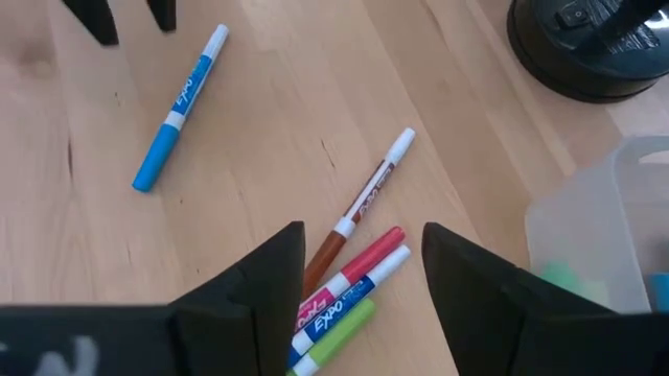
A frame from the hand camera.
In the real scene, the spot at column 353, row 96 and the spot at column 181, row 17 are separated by 17cm, point to point.
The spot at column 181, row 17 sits 29cm from the camera.
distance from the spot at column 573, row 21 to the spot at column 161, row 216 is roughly 35cm
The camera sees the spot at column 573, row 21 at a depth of 27cm.
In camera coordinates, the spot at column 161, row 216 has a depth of 24cm.
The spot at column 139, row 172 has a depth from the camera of 23cm.
